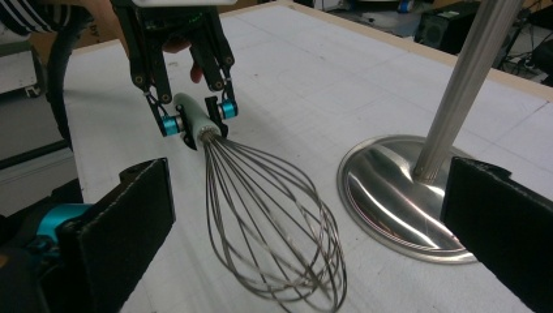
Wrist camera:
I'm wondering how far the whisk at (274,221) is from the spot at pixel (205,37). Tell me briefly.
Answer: ~160 mm
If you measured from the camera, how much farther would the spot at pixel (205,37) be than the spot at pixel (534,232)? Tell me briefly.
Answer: The spot at pixel (205,37) is farther by 164 mm.
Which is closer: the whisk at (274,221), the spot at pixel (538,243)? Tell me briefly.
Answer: Closer: the spot at pixel (538,243)
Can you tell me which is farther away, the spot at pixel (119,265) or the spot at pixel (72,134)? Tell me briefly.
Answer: Farther: the spot at pixel (72,134)
